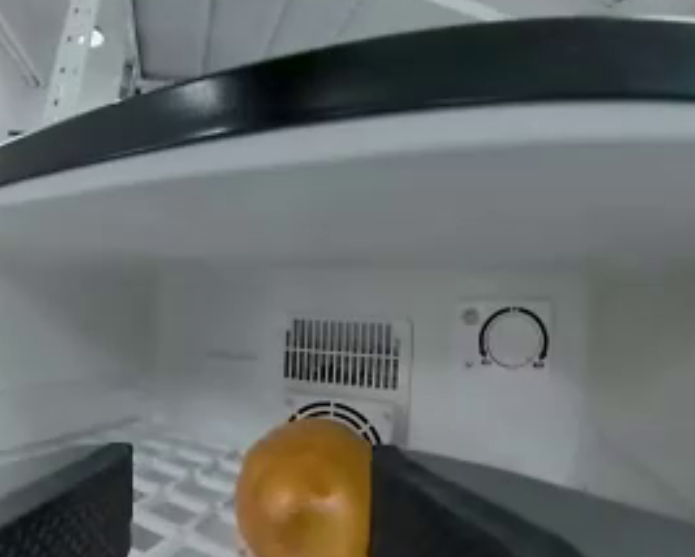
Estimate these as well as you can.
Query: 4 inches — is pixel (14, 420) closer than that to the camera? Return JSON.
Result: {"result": false}
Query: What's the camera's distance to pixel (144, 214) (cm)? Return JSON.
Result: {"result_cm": 13.4}
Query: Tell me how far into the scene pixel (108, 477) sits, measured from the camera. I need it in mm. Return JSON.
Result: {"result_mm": 72}
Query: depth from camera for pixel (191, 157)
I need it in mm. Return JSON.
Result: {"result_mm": 95}
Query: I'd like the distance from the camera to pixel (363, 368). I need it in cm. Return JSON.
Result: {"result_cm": 28.9}
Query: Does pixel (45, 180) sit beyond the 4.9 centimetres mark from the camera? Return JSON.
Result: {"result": true}
